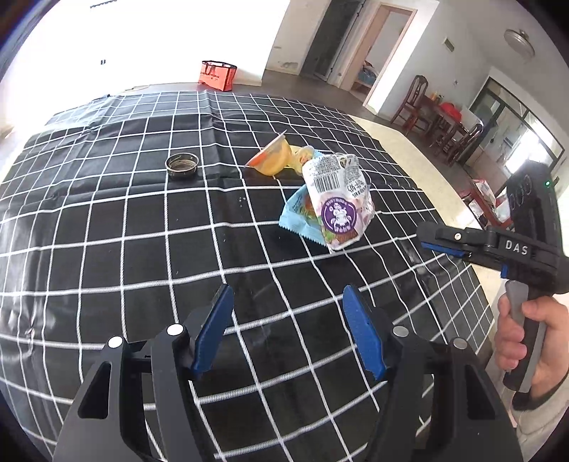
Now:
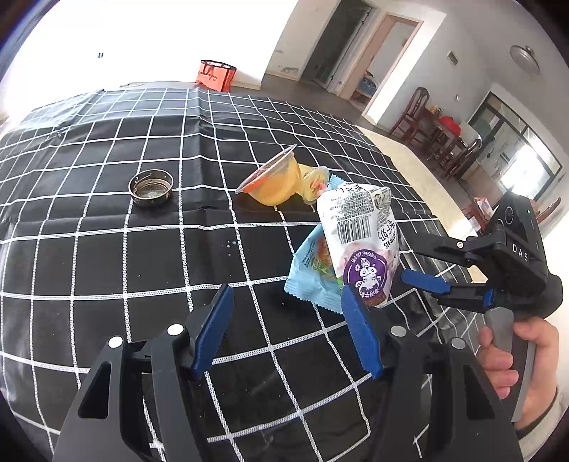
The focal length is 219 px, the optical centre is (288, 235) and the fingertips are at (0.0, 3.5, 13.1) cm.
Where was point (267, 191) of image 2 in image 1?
[266, 165]
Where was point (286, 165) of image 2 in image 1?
[279, 145]
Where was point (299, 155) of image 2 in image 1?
[292, 140]
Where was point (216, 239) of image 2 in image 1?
[231, 196]
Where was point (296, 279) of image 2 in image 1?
[286, 215]
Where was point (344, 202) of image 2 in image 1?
[317, 163]
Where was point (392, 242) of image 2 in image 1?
[360, 193]
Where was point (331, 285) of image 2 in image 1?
[314, 224]
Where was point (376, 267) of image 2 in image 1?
[346, 209]
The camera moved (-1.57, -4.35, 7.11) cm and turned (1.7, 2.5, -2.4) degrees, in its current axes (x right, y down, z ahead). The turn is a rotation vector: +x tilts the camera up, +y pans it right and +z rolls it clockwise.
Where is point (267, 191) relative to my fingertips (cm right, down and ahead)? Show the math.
In image 1: (266, 165)
Lens distortion: too large to triangulate
Depth ≈ 19.7 cm
Right of the camera = (x - centre x) * depth / focal length = (267 - 288) * 19.7 / 219 = -1.9 cm
Down from the camera = (y - centre y) * depth / focal length = (191 - 235) * 19.7 / 219 = -4.0 cm
Offset = (right, down, depth) - fingertips = (-1.9, -4.0, 19.7) - (0.0, 3.5, 13.1) = (-1.9, -7.5, 6.6) cm
Would closing now pinch that exact spot? no
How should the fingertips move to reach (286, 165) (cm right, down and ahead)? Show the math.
In image 1: (279, 145)
Lens distortion: too large to triangulate
Depth ≈ 18.7 cm
Right of the camera ≈ -0.2 cm
Down from the camera ≈ -6.2 cm
Offset = (right, down, depth) - fingertips = (-0.2, -6.2, 18.7) - (0.0, 3.5, 13.1) = (-0.2, -9.7, 5.6) cm
Would closing now pinch that exact spot? no
